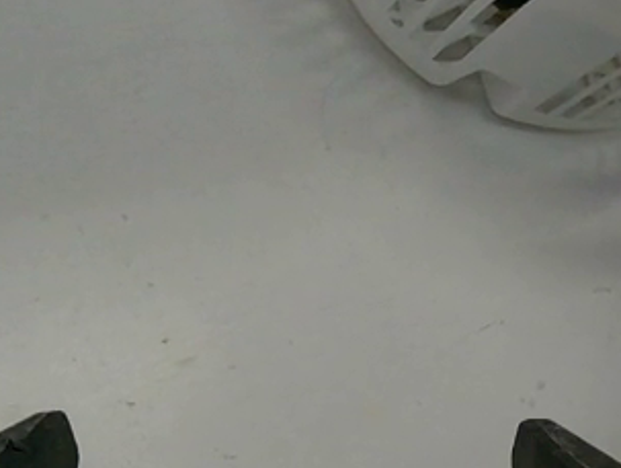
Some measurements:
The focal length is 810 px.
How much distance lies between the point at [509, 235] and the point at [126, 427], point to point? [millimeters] ~295 millimeters.
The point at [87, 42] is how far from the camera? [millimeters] ~461 millimeters.
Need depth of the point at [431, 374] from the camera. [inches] ~18.7 inches.
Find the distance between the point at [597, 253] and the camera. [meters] ~0.583 meters.
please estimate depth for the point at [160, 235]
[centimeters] ~43.3 centimeters.
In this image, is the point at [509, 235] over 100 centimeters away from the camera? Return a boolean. False
